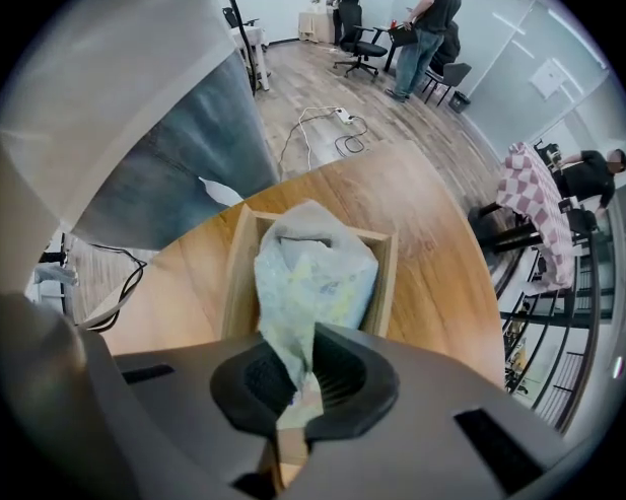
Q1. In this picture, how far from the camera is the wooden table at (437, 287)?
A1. 178 mm

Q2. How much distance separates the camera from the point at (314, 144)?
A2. 1094 mm

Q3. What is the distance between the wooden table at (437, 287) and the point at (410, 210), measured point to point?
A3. 117 mm

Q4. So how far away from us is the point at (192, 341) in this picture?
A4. 169 mm

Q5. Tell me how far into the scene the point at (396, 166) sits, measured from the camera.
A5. 211 mm

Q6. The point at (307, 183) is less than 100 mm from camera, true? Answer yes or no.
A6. No

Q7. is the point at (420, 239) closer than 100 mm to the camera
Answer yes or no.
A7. No

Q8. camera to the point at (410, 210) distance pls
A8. 198 mm

